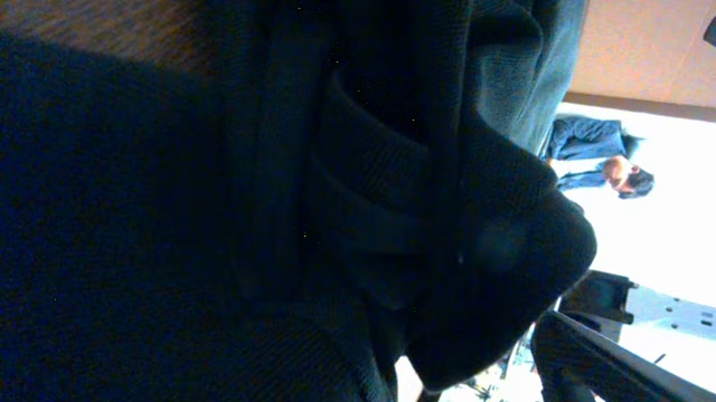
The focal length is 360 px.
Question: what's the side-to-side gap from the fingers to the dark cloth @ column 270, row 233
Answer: Left: 20 mm

